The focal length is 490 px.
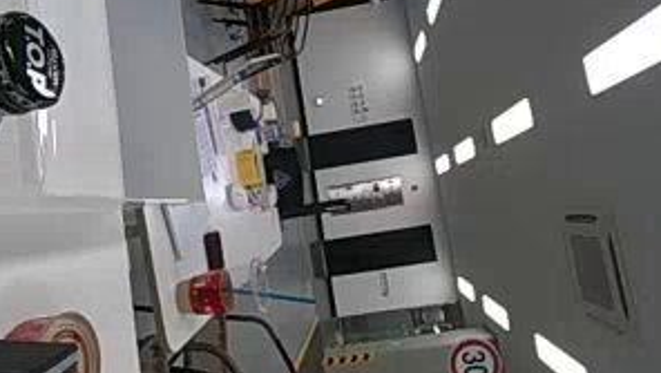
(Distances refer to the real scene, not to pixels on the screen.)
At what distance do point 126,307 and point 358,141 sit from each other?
7900 mm

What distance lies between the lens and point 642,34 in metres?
2.668

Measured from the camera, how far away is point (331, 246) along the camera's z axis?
853.3 centimetres

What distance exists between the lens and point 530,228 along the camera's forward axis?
16.623ft

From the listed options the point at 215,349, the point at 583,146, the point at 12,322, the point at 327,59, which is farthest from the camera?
the point at 327,59

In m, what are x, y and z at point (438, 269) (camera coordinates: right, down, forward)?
(1.871, 1.425, 8.592)

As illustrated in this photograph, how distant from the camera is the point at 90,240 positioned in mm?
438

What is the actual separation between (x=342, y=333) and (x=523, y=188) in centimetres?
477.1

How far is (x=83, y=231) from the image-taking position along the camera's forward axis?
1.408 ft

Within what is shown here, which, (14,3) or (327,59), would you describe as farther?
(327,59)

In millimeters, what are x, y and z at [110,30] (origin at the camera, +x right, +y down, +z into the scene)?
(-242, -172, 514)

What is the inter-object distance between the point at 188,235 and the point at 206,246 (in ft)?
0.359

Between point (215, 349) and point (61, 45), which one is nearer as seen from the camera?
point (61, 45)

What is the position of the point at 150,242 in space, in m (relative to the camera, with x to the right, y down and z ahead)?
(-0.300, 0.093, 0.802)

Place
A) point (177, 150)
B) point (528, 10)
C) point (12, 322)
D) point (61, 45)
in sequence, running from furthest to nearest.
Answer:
point (528, 10)
point (177, 150)
point (61, 45)
point (12, 322)

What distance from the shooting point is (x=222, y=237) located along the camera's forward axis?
1187mm

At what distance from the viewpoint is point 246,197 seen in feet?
4.591

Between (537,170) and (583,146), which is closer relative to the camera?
(583,146)

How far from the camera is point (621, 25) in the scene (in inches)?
115.19

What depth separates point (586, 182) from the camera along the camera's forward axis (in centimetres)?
374.2

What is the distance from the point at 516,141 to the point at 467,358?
2185mm

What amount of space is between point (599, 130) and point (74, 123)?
3662 mm

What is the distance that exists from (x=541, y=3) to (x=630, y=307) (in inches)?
94.48
